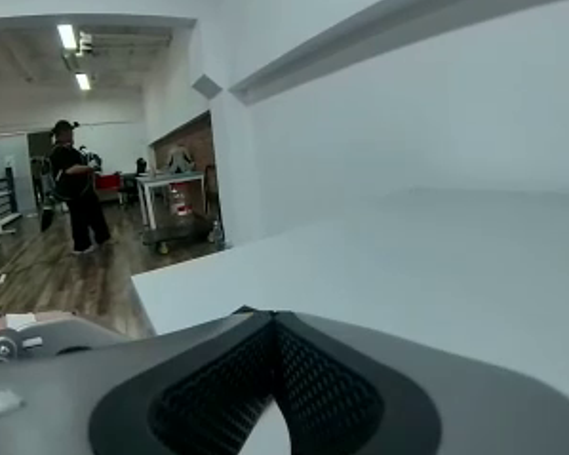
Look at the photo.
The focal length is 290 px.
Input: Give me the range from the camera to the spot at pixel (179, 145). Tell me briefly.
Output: The range from the camera to the spot at pixel (179, 145) is 164.0 in.
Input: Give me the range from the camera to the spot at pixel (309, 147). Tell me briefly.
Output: The range from the camera to the spot at pixel (309, 147) is 63.3 in.
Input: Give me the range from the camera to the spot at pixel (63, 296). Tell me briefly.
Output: The range from the camera to the spot at pixel (63, 296) is 74.1 in.
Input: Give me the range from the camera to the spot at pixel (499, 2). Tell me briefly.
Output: The range from the camera to the spot at pixel (499, 2) is 23.9 in.
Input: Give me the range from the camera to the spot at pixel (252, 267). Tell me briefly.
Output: The range from the camera to the spot at pixel (252, 267) is 19.7 in.
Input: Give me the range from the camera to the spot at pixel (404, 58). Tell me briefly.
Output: The range from the camera to the spot at pixel (404, 58) is 37.8 in.
